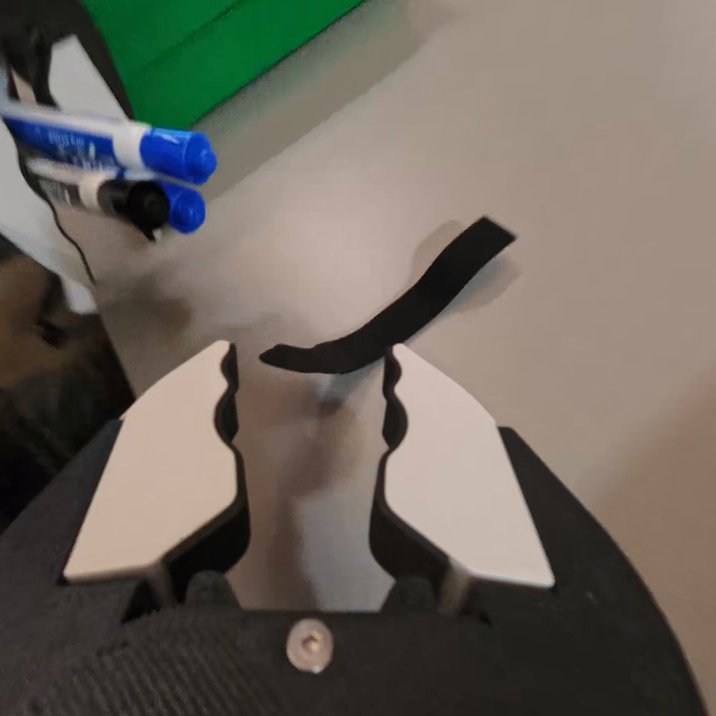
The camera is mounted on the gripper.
Operator: What is the distance between the camera and point x=85, y=82? Reply in plain English.
Robot: Roughly 174 mm from the viewpoint.
Operator: What is the distance between the camera and point x=442, y=162? Reply in plain English.
Robot: Roughly 249 mm from the viewpoint.
Operator: What is the distance between the camera and point x=692, y=656? Reply in plain English.
Robot: Roughly 144 mm from the viewpoint.
Operator: What is the distance between the camera and point x=92, y=547? Reply in plain English.
Robot: Roughly 59 mm from the viewpoint.
Operator: What is the distance between the camera and point x=264, y=388? Reply in plain English.
Robot: Roughly 207 mm from the viewpoint.
Operator: What is the distance between the camera and point x=386, y=558? Reply in plain English.
Robot: Roughly 76 mm from the viewpoint.
